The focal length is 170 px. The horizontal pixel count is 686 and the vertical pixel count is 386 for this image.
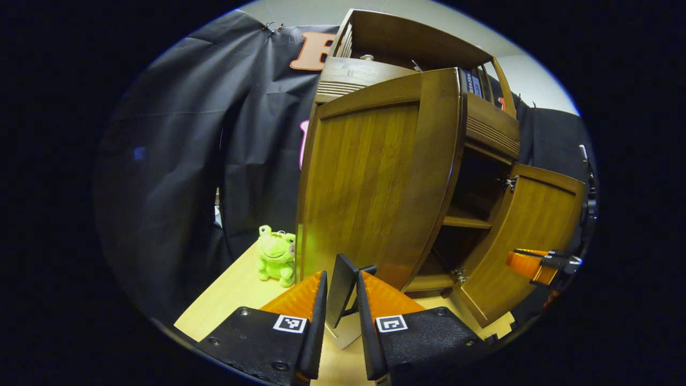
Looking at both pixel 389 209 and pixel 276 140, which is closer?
pixel 389 209

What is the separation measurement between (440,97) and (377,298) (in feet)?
0.539

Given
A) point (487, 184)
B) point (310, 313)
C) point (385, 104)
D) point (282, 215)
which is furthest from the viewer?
point (282, 215)

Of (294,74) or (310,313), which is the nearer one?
(310,313)

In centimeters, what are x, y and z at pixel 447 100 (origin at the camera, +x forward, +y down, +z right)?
(8.7, -7.5, 7.4)

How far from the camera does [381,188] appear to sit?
160 millimetres

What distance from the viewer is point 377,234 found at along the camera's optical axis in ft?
0.537

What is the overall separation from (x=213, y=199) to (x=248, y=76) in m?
0.598

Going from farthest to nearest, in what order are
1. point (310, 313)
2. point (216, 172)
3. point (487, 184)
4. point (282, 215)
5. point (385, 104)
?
point (282, 215) > point (216, 172) > point (487, 184) > point (385, 104) > point (310, 313)

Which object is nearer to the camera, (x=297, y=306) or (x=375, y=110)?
(x=297, y=306)

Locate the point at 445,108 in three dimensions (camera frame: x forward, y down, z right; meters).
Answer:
(0.090, -0.068, 0.073)

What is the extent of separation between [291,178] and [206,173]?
0.369 meters

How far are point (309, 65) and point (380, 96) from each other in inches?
29.32

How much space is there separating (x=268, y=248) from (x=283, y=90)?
70.9 cm

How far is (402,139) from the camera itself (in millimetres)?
136

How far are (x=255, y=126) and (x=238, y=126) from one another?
73 mm

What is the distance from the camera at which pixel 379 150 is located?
163 mm

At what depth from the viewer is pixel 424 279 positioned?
0.410 m

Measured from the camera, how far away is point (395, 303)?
83 mm

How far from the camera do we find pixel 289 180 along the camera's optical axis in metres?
0.723

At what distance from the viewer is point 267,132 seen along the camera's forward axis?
1.983ft

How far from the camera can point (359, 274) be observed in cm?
12.4

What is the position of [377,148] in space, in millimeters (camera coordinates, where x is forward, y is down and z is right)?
(165, -52, 36)
